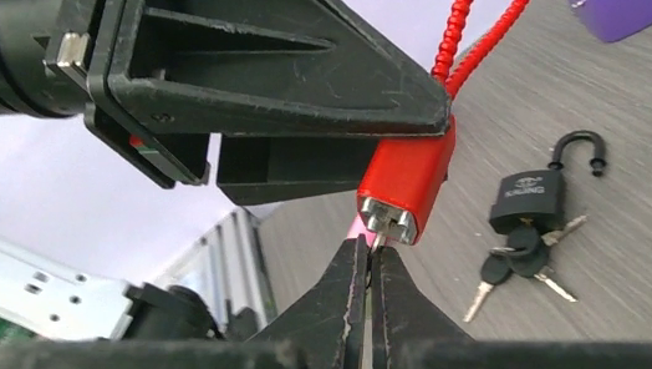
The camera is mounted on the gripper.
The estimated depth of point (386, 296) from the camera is 10.0 centimeters.
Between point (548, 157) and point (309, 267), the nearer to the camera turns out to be point (548, 157).
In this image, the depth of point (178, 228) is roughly 79.3 centimeters.
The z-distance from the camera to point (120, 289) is 45.1 centimeters.
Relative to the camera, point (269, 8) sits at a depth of 15.1 centimeters.
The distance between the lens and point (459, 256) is 45.8 centimeters.
